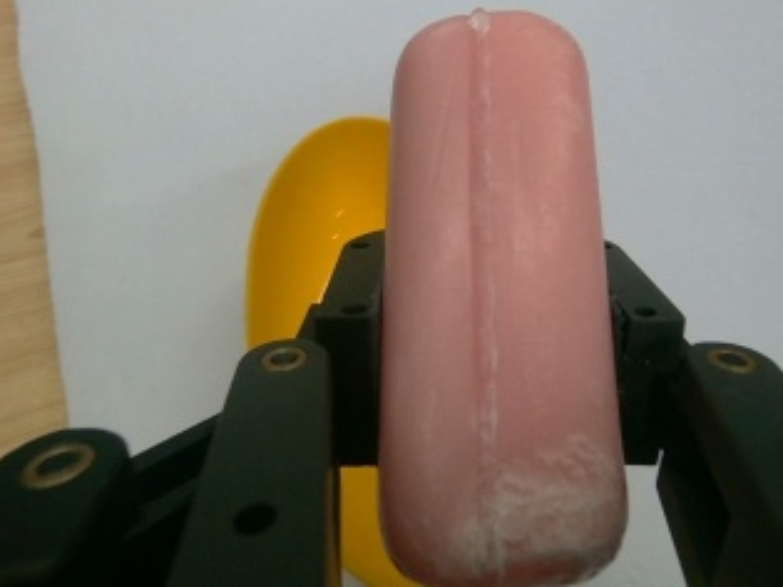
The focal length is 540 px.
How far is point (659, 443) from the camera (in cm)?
8.4
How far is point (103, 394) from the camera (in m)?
0.178
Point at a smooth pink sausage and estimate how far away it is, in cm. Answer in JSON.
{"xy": [503, 471], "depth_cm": 6.8}
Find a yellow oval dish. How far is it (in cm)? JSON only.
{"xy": [324, 202], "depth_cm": 16.0}
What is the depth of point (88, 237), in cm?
19.8
